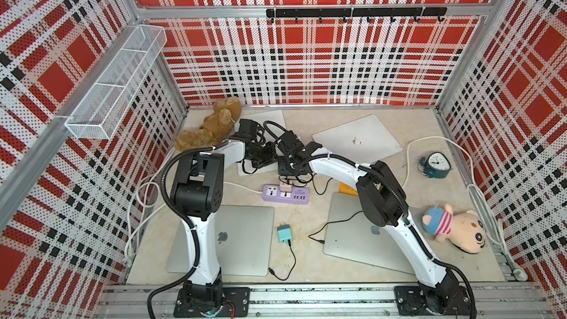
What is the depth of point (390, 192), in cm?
63.4
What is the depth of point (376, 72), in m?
1.16
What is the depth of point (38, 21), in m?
0.59
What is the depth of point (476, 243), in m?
0.78
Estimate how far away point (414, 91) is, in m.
1.23
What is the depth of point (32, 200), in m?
0.58
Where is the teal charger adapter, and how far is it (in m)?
(284, 234), 0.853 m
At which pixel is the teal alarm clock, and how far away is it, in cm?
(436, 164), 98.6 cm
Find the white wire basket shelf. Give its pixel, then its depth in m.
(101, 111), 0.704 m
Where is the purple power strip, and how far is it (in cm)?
(271, 192), 93.6 cm
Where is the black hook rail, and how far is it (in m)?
(335, 11), 0.890 m
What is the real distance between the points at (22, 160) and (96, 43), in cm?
36.7
